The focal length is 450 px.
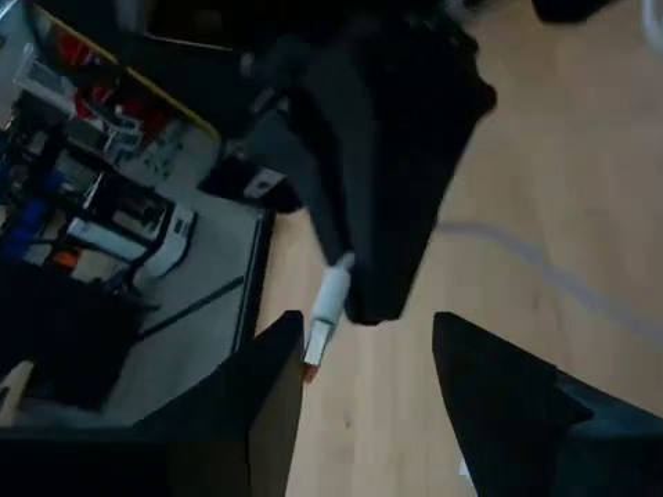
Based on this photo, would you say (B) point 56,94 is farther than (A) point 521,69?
Yes

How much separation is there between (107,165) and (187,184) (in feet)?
2.459

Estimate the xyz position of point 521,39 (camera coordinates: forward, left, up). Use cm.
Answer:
(41.7, -17.6, 19.4)

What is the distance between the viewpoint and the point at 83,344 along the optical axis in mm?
2841

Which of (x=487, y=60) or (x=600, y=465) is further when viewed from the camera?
(x=487, y=60)

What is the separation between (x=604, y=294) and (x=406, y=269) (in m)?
0.201

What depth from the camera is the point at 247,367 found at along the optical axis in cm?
7.4

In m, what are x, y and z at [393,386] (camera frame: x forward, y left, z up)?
(0.349, -0.048, -0.108)

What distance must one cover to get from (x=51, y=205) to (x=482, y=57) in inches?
119.81

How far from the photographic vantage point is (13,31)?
373.1 cm

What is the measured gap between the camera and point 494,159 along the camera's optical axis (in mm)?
376

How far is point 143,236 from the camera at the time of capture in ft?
10.548

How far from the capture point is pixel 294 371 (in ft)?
0.285

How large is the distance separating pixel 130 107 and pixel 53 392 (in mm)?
2515

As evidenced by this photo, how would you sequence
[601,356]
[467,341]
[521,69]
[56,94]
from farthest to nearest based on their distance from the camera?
[56,94] → [521,69] → [601,356] → [467,341]

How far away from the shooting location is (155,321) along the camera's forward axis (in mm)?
3112

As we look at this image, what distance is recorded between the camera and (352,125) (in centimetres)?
12.8
